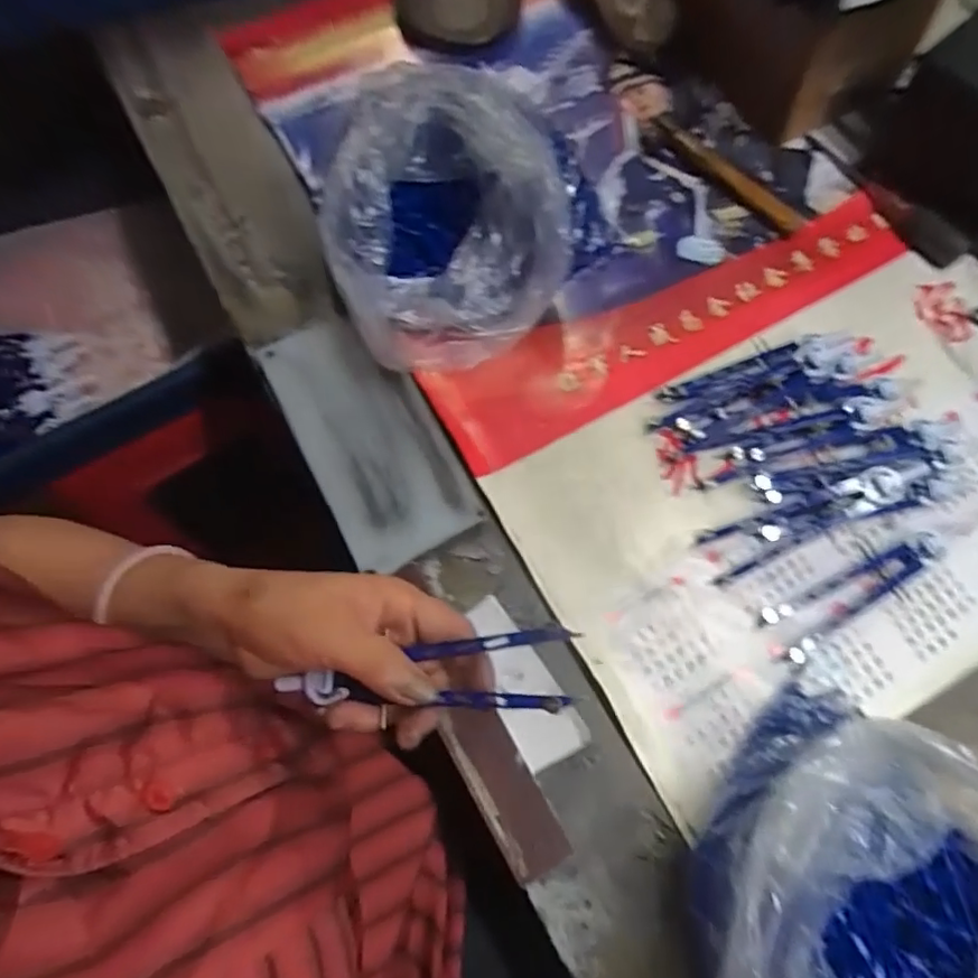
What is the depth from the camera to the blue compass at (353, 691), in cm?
30.2
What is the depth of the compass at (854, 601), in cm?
41.7
